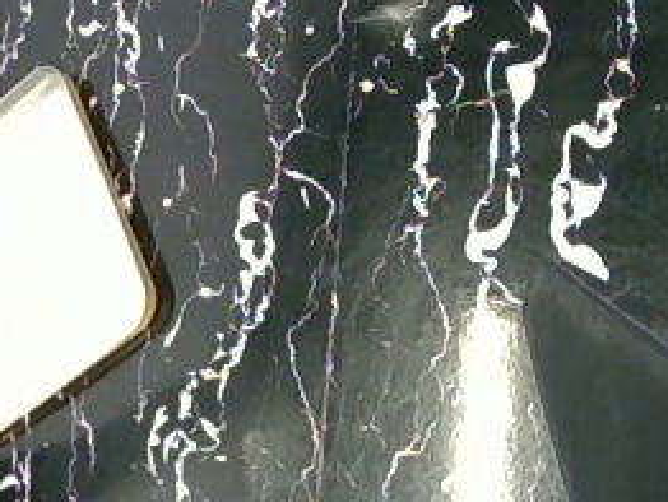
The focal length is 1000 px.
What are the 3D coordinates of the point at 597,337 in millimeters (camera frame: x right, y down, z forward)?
(31, 10, 121)

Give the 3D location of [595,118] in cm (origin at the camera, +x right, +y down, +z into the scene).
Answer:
(11.3, -5.8, 44.2)

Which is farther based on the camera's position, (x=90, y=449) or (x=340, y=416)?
(x=90, y=449)

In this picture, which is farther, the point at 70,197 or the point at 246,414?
the point at 70,197

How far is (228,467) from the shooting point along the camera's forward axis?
20.58 inches

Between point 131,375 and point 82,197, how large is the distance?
0.11m

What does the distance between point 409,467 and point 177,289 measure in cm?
16.2

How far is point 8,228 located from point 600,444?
21.84 inches

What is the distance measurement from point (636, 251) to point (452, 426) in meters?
0.11

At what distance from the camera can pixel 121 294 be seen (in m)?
0.57

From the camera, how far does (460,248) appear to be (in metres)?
0.47

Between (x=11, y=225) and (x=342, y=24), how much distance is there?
0.26 metres

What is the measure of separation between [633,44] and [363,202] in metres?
0.14

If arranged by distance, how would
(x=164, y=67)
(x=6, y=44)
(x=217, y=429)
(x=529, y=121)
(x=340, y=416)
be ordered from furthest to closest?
(x=6, y=44) → (x=164, y=67) → (x=217, y=429) → (x=340, y=416) → (x=529, y=121)

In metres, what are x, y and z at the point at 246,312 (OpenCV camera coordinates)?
(-0.047, 0.031, 0.525)

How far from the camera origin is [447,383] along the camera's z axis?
466 mm

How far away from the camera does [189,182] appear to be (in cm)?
55.1

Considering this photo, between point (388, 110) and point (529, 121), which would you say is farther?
point (388, 110)

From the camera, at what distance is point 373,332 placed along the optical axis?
487 millimetres

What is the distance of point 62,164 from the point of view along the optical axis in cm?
60.1

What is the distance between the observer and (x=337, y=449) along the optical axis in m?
0.49

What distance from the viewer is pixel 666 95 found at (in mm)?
428

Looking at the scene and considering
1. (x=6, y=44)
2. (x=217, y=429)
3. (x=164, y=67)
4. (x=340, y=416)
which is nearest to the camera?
(x=340, y=416)
